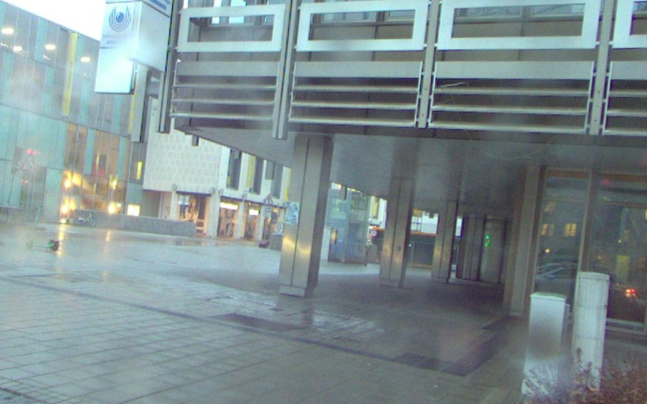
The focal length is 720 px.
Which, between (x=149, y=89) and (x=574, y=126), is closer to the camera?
(x=574, y=126)

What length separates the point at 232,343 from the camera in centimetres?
830

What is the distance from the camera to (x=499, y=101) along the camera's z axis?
1285cm

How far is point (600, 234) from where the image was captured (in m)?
15.2

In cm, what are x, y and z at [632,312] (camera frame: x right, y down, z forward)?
(585, 208, 1489)

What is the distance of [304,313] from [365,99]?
3968mm

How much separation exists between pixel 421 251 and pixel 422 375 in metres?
50.9

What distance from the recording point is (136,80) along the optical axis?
53.1 ft

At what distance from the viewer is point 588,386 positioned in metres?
6.81

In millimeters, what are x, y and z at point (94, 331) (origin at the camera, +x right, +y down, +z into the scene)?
(-2575, 1395, 7768)

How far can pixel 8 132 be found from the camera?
19.1 meters

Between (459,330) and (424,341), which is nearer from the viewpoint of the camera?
(424,341)

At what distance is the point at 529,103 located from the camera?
12.7 m

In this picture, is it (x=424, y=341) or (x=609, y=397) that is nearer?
(x=609, y=397)

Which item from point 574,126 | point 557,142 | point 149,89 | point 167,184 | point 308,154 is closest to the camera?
point 574,126

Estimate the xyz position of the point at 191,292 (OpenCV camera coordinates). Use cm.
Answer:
(-243, 160, 1295)

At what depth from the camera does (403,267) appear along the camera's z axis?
21190mm

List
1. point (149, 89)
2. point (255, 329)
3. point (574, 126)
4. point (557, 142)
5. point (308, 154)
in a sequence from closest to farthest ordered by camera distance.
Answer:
point (255, 329) → point (574, 126) → point (557, 142) → point (308, 154) → point (149, 89)

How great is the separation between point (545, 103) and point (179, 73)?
257 inches

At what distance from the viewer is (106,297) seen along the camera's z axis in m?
10.7

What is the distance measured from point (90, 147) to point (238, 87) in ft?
199

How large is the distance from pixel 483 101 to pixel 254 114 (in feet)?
14.1

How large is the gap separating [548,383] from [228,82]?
954 cm
